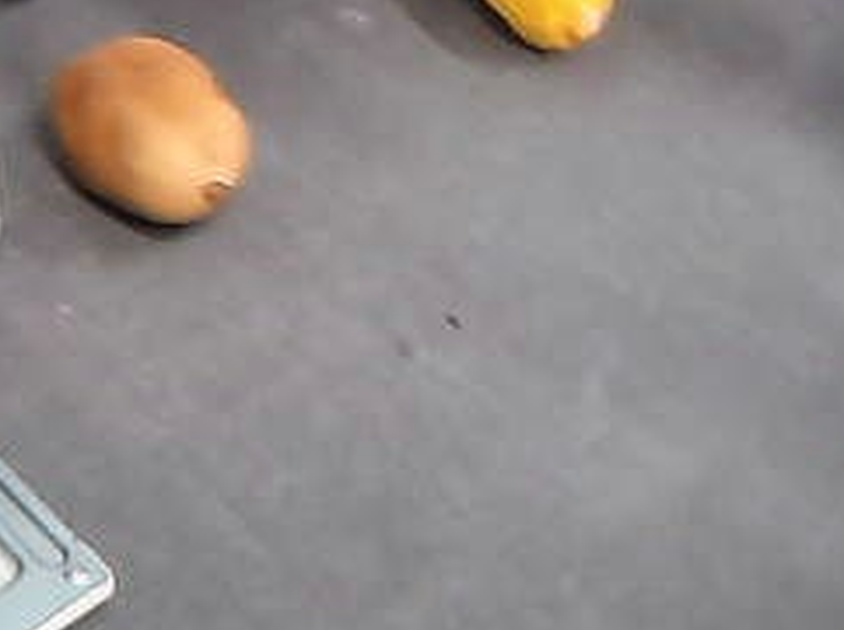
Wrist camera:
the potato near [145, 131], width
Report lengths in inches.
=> around 3.4 in
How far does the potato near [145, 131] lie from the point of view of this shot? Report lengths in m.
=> around 0.594 m
